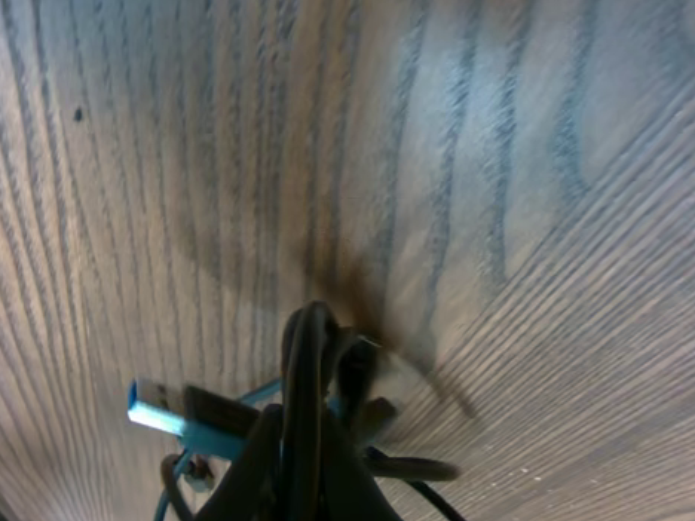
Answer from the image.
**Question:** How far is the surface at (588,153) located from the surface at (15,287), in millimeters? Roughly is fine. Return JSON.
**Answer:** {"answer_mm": 170}

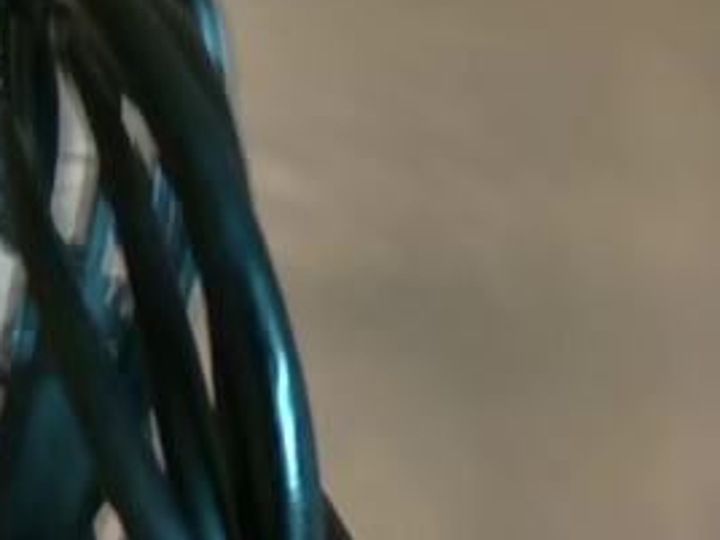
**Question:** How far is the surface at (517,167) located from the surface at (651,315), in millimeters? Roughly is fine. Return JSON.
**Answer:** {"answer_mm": 175}

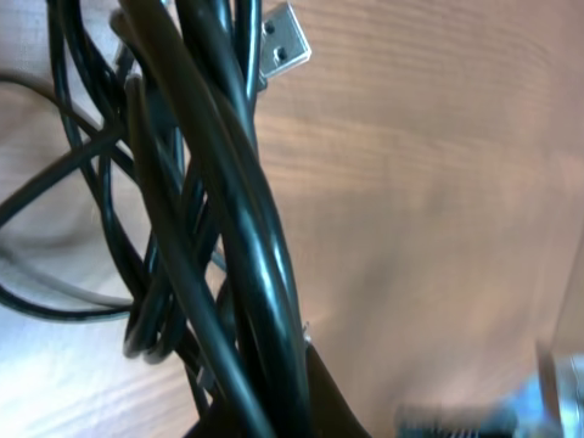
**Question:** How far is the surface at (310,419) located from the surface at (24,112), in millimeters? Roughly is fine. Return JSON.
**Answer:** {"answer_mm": 190}

